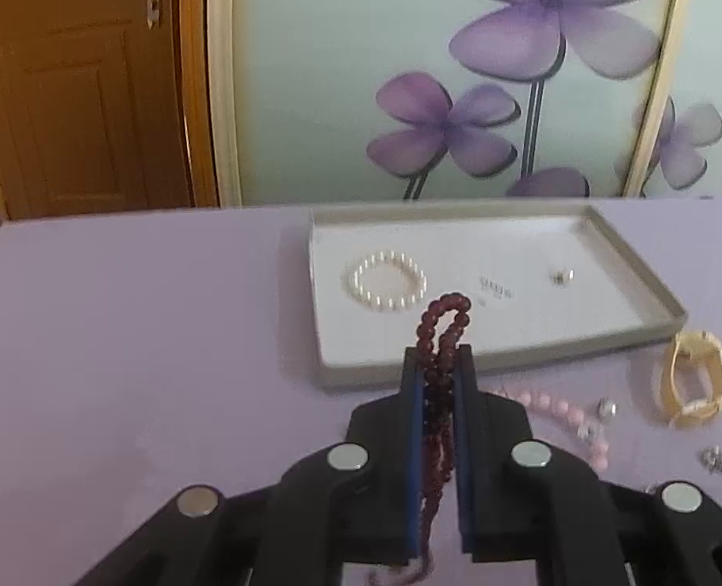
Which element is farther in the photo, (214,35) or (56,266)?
(214,35)

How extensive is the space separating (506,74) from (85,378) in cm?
77.3

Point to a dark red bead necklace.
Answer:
(441, 336)

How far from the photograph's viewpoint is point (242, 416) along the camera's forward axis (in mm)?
310

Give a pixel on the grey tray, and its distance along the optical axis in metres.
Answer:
(647, 280), 0.393 metres

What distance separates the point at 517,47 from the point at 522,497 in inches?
32.77

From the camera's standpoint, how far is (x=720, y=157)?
0.949 meters

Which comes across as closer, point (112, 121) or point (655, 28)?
point (655, 28)

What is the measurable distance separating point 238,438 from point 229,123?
0.602m

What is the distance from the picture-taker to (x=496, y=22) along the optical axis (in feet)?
2.277

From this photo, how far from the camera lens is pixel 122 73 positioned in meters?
1.136

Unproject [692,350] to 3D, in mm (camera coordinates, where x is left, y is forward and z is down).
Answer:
(-255, 315, 52)

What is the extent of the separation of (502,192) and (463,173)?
9.8 centimetres

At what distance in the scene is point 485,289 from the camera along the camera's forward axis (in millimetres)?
410

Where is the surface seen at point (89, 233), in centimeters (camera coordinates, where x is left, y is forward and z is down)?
(29.8, 46.8, -5.6)

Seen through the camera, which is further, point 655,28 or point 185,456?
point 655,28

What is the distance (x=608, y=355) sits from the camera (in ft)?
1.139

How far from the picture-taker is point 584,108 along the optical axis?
2.655ft

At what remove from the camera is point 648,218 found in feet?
1.702
